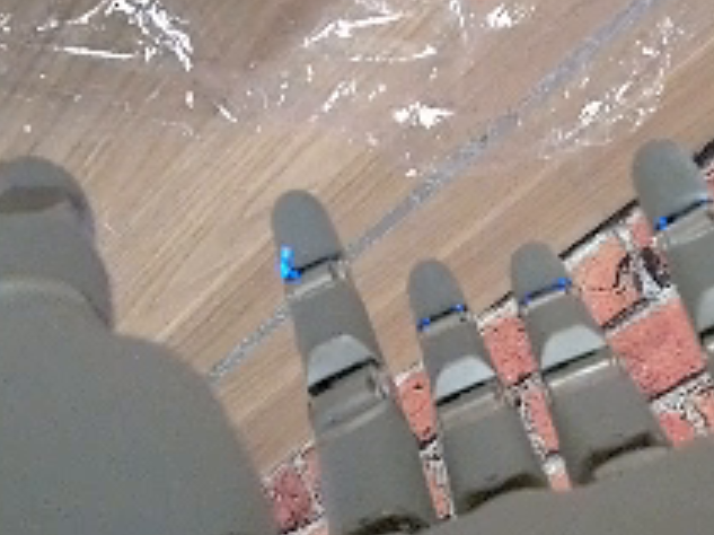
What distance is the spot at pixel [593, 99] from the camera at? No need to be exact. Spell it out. four hundred thirty-one millimetres
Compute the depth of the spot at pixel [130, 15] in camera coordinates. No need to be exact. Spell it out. two hundred forty-four millimetres
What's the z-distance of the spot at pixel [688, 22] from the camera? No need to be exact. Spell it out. four hundred six millimetres
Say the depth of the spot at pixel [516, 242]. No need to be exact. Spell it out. five hundred sixty-seven millimetres
